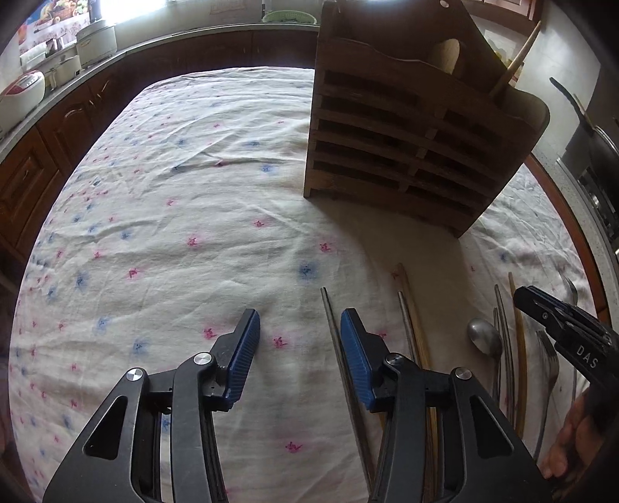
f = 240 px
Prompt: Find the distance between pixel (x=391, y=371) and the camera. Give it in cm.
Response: 7.2 centimetres

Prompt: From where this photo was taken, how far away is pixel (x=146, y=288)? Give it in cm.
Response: 12.6 centimetres

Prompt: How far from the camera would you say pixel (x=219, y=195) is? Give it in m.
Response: 0.168 metres

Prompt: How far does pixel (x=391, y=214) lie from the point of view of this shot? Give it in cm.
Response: 17.2 centimetres

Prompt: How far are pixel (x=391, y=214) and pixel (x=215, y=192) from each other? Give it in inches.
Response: 5.3 inches

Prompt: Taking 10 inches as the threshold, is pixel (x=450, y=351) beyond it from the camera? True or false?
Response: False

